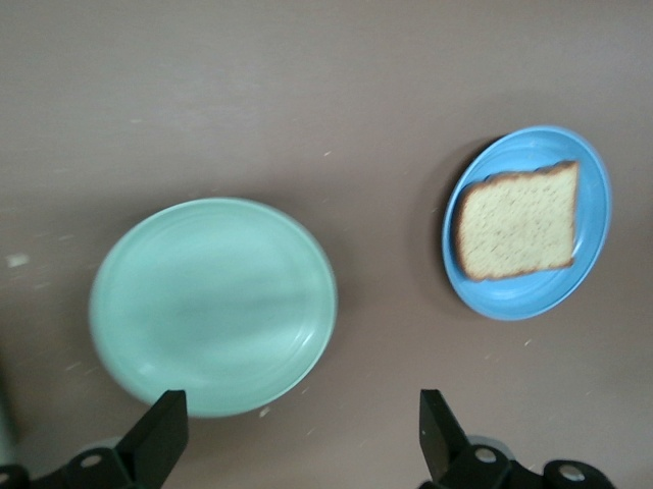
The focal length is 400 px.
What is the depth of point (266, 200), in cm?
35.3
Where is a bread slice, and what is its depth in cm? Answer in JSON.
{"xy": [515, 218], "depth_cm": 39.8}
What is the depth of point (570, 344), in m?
0.492
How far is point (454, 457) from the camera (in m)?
0.110
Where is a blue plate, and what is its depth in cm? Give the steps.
Location: (532, 148)
Endpoints: (474, 308), (578, 136)
Span in the image = √((578 - 474)² + (308 - 136)²) = 201 px
True span ≈ 20.6 cm
Depth = focal length · true span / span in the image = 400 · 20.6 / 201 = 41.0 cm
